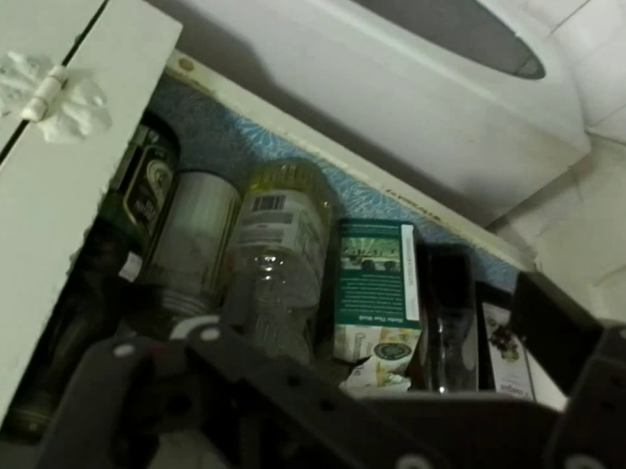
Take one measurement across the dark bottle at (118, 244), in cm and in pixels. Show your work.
True size ≈ 23.3 cm
Opposite edges: (29, 439), (171, 129)
Size in pixels = √((171 - 29)² + (439 - 129)²) = 341 px
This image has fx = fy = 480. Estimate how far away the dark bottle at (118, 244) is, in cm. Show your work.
Depth = focal length · true size / size in pixels = 480 · 23.3 / 341 = 32.8 cm
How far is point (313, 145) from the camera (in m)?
0.388
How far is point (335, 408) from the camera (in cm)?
8.4
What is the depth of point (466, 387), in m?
0.398
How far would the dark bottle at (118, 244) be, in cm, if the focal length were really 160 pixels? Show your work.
Depth = focal length · true size / size in pixels = 160 · 23.3 / 341 = 10.9 cm
